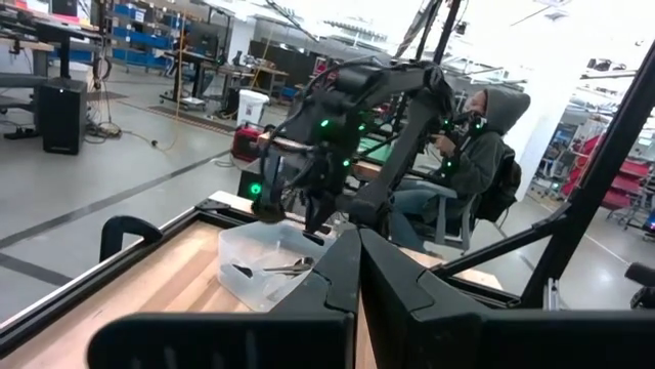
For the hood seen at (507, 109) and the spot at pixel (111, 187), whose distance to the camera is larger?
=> Looks like the spot at pixel (111, 187).
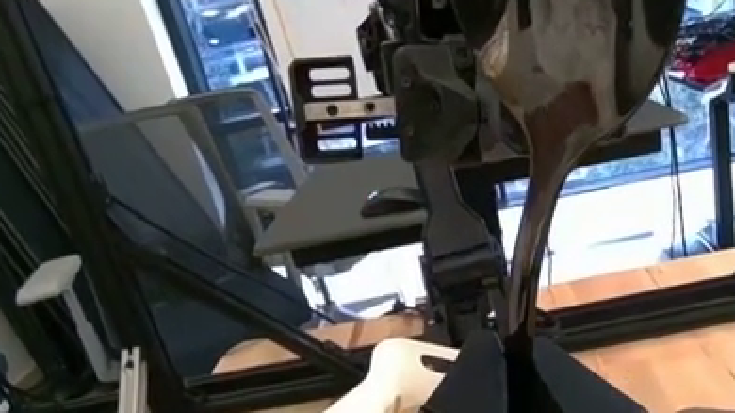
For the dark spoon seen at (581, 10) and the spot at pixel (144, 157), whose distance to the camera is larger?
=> Looks like the spot at pixel (144, 157).
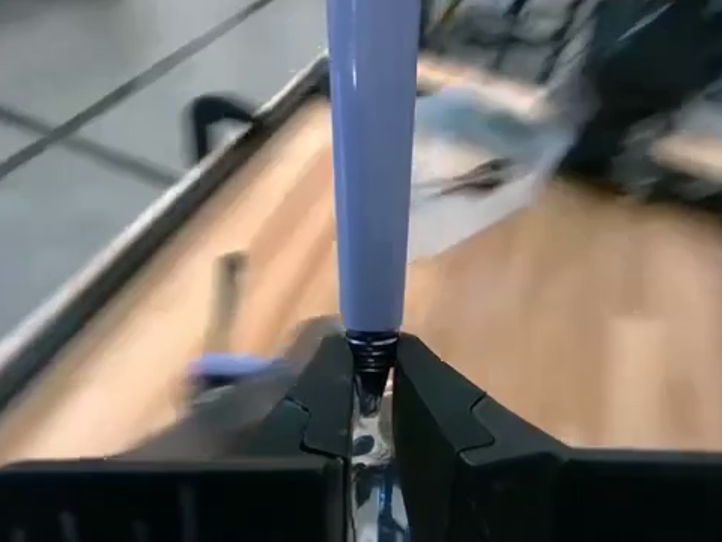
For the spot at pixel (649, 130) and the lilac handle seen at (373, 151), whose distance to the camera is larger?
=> Looks like the spot at pixel (649, 130).
